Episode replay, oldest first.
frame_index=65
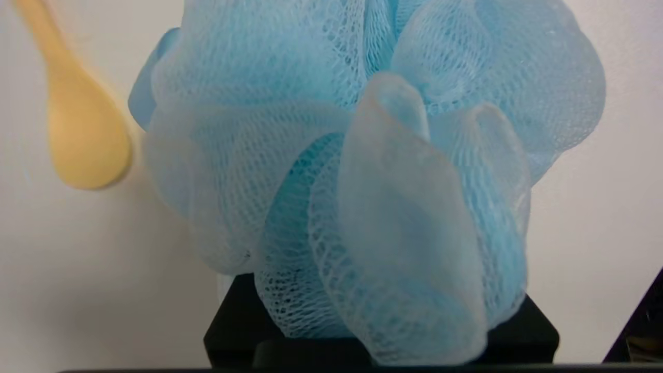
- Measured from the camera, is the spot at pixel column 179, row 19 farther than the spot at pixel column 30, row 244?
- no
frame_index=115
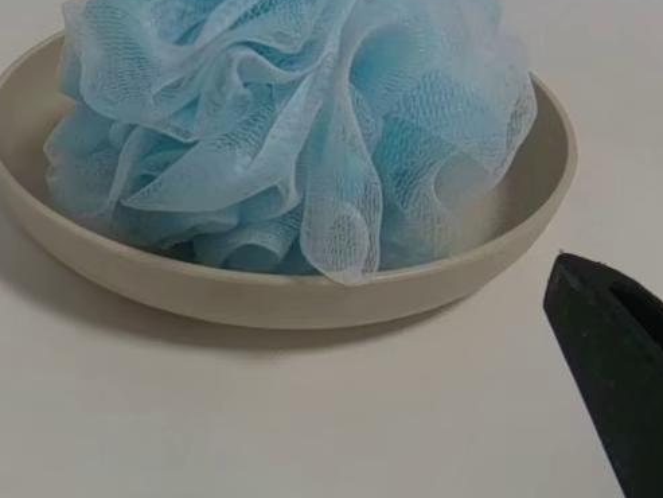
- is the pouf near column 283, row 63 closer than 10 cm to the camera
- no
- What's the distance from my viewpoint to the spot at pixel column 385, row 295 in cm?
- The z-distance from the camera to the spot at pixel column 385, row 295 is 25.6 cm.
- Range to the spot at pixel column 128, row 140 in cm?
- Along the camera's viewing axis, the spot at pixel column 128, row 140 is 24.8 cm out.
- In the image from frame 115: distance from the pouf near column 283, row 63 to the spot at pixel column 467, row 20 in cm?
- The vector from the pouf near column 283, row 63 to the spot at pixel column 467, row 20 has a length of 5.8 cm.
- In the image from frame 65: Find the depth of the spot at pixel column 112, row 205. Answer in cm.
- Along the camera's viewing axis, the spot at pixel column 112, row 205 is 18.4 cm out.
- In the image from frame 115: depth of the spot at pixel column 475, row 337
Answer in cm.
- From where the picture was taken, the spot at pixel column 475, row 337 is about 28.3 cm away.
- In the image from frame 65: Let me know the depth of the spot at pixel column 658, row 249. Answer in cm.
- The spot at pixel column 658, row 249 is at a depth of 20.1 cm.
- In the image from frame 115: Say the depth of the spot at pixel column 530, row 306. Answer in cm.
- The picture puts the spot at pixel column 530, row 306 at a depth of 29.7 cm.
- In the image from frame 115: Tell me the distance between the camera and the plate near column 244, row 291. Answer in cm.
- The depth of the plate near column 244, row 291 is 24.5 cm.
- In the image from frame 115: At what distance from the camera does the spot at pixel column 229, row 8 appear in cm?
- Relative to the camera, the spot at pixel column 229, row 8 sits at a depth of 23.1 cm.
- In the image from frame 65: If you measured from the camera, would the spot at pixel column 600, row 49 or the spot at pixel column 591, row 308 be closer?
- Between the spot at pixel column 600, row 49 and the spot at pixel column 591, row 308, the one that comes first in depth is the spot at pixel column 600, row 49.
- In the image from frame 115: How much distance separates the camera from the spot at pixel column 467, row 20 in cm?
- The range from the camera to the spot at pixel column 467, row 20 is 26.0 cm.
